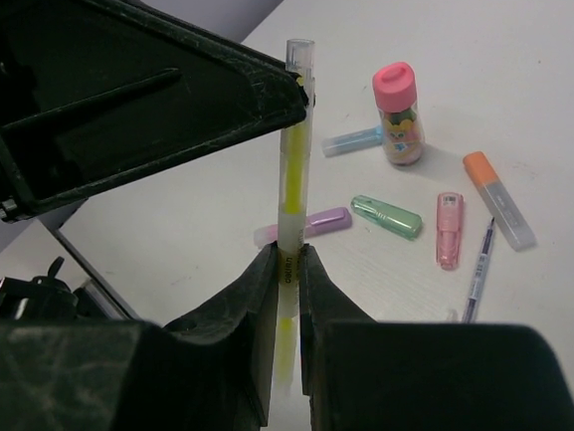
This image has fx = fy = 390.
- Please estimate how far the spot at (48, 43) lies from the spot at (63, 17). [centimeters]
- Around 0.9 cm.
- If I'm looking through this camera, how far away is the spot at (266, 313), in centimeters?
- Around 8.5 cm.
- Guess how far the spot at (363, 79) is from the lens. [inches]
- Around 22.4 in.
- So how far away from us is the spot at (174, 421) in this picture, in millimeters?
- Around 40 mm.
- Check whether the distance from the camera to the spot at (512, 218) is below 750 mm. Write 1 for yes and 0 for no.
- 1
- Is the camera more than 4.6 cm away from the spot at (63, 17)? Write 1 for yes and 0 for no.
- 1
